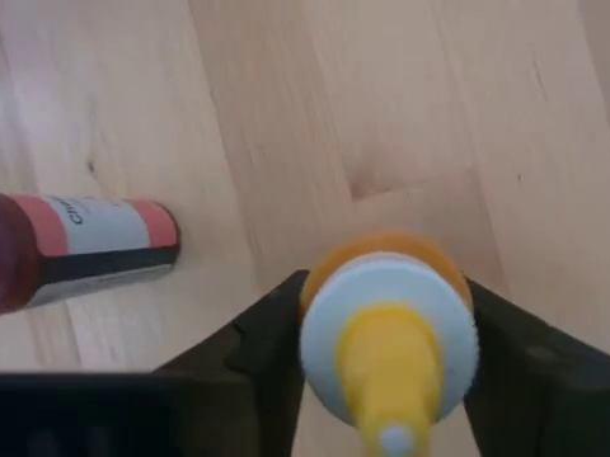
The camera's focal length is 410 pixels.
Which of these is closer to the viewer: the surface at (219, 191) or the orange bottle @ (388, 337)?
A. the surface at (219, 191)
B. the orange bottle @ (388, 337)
B
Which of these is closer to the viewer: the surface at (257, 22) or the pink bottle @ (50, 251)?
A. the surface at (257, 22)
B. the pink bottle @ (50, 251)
B
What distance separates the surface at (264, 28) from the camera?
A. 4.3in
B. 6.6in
B
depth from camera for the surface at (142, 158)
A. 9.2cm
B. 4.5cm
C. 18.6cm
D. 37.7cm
C
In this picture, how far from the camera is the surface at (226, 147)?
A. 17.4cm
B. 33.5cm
A
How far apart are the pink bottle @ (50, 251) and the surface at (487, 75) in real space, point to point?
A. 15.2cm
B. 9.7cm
A
